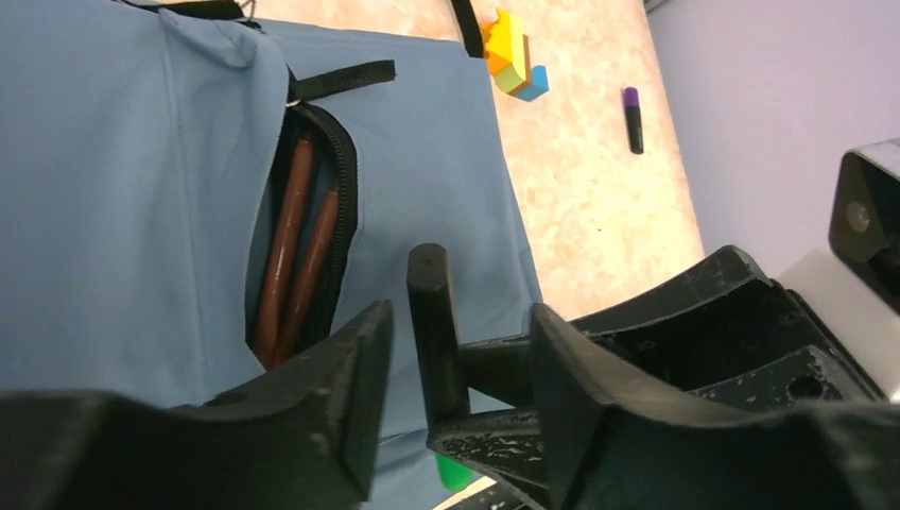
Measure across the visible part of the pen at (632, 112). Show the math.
Physical size ≈ 10.8 cm
Endpoints: (629, 87), (637, 154)
Size in pixels = √((637 − 629)² + (154 − 87)²) = 67 px
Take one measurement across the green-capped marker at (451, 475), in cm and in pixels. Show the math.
Physical size ≈ 1.4 cm
Endpoints: (438, 469), (469, 484)
Size in pixels = √((469 − 438)² + (484 − 469)²) = 34 px
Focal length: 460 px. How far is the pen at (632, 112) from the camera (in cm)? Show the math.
Distance from the camera = focal length × physical size / size in pixels = 460 × 10.8 / 67 = 74.1 cm
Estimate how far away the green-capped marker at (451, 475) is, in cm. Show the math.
Distance from the camera = focal length × physical size / size in pixels = 460 × 1.4 / 34 = 18.9 cm
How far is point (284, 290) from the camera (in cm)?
21.3
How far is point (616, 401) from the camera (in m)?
0.072
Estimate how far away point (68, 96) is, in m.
0.185
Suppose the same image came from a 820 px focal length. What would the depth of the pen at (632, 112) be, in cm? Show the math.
Distance from the camera = focal length × physical size / size in pixels = 820 × 10.8 / 67 = 132.2 cm
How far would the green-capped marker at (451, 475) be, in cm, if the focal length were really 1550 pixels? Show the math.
Distance from the camera = focal length × physical size / size in pixels = 1550 × 1.4 / 34 = 63.8 cm
